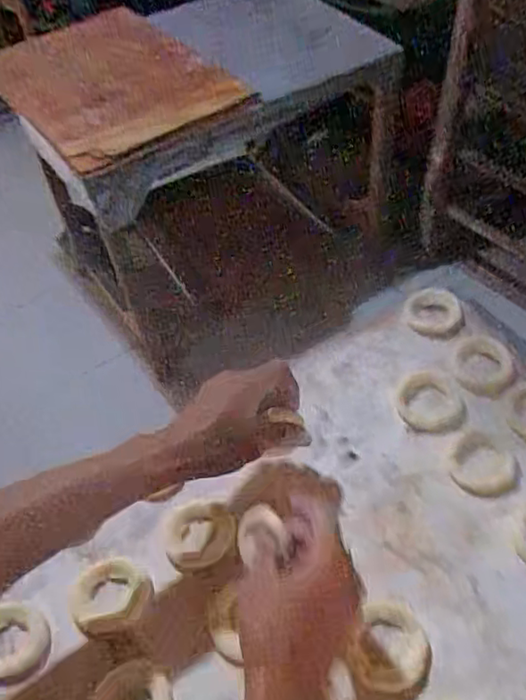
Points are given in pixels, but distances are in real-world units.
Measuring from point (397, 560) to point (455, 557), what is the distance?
0.160ft

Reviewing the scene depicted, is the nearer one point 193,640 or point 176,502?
point 193,640

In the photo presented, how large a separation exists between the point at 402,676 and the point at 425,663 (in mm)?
21

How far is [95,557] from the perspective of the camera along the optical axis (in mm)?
541

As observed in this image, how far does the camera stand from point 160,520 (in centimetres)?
55.5

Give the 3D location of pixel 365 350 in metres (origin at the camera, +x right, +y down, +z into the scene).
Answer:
(0.109, 0.001, 0.653)

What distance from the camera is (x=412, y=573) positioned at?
0.51 m

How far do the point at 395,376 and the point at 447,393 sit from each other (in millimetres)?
54

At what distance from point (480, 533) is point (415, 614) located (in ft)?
0.32

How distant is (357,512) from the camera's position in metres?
0.55

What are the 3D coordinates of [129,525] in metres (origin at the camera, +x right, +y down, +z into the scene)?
(-0.119, 0.157, 0.555)

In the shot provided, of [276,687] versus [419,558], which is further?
[419,558]

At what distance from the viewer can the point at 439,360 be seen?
0.64m

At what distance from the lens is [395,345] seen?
654 mm

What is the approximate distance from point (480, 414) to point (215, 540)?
10.95 inches

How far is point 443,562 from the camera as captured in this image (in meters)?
0.52

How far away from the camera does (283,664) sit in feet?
1.51

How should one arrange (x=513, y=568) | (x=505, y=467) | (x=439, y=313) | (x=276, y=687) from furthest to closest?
(x=439, y=313), (x=505, y=467), (x=513, y=568), (x=276, y=687)

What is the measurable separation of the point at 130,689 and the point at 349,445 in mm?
277

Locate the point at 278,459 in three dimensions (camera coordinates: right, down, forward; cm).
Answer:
(1.5, 10.3, 58.0)

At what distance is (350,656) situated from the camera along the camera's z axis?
1.509ft

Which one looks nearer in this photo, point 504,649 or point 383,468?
point 504,649

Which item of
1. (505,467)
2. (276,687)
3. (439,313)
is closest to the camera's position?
(276,687)
